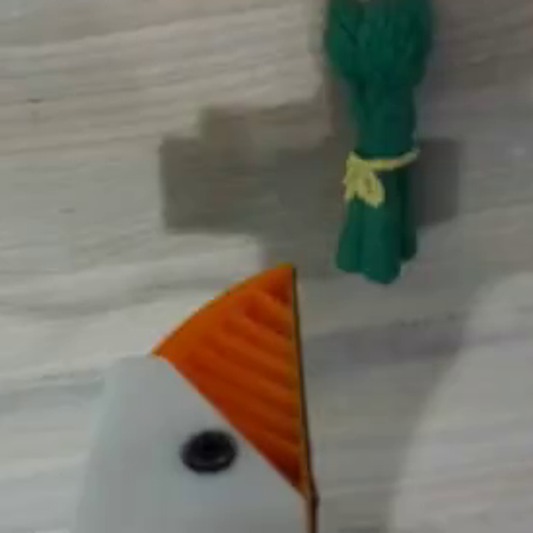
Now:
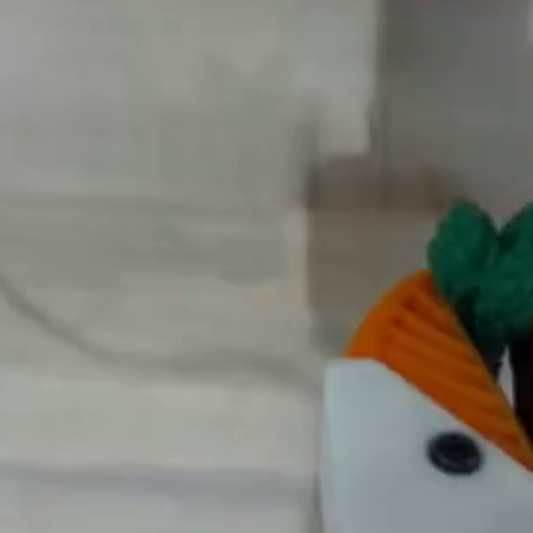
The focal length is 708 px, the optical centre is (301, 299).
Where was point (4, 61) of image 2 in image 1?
out of view
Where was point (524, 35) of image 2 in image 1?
out of view
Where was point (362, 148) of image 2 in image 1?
out of view
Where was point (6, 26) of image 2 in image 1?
out of view
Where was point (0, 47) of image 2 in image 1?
out of view
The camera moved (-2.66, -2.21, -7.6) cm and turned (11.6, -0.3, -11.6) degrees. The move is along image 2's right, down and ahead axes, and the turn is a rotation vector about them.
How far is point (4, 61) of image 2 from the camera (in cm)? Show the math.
In image 1: out of view, so can't triangulate
Depth ≈ 30.0 cm
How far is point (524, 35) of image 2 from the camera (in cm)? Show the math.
In image 1: out of view, so can't triangulate
Depth ≈ 29.5 cm
